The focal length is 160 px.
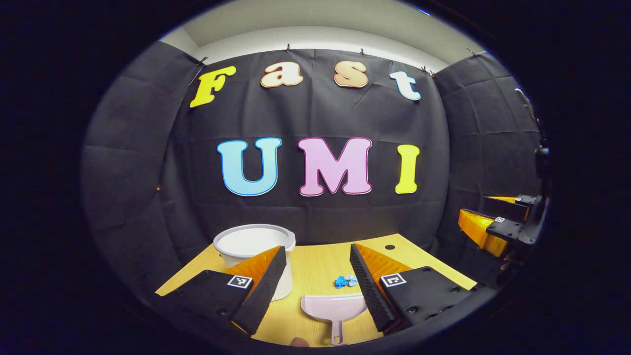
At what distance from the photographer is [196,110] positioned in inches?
23.06

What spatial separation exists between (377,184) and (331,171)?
0.228 meters

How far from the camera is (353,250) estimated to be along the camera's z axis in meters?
0.128

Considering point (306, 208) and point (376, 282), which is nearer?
point (376, 282)

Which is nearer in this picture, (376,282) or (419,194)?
(376,282)

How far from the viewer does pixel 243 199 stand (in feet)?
2.163

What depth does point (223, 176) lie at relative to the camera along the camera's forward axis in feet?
2.102

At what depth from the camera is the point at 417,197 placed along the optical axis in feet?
2.326

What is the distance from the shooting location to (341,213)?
2.276ft

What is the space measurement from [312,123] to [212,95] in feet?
1.901

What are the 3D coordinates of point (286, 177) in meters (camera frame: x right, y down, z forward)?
(-0.121, -0.015, 0.662)

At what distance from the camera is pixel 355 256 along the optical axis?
119mm

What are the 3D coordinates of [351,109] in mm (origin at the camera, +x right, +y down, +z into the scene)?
(169, -368, 633)

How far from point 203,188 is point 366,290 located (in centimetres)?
81.3

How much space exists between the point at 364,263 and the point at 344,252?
650 millimetres

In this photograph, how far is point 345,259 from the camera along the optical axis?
0.602 m
